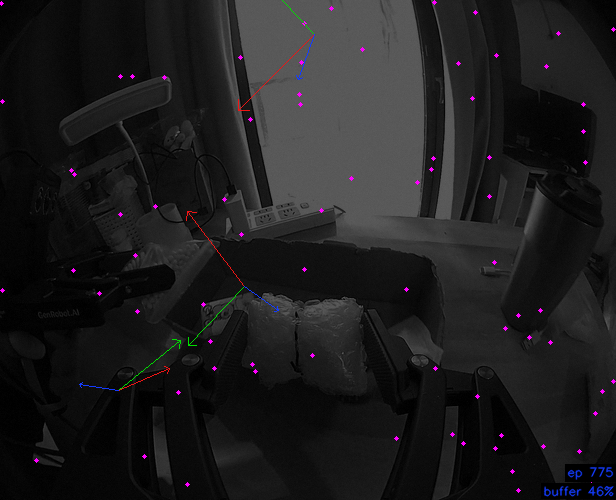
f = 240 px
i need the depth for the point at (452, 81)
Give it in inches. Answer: 19.6
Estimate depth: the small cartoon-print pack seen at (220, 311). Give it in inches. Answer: 9.4
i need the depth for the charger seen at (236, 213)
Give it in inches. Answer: 13.9
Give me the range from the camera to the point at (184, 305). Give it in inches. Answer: 9.8
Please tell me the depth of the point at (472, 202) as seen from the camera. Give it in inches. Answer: 29.6
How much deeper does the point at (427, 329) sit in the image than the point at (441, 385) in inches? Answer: 4.5
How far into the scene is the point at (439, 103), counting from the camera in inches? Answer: 30.7
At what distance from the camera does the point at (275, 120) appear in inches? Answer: 41.0
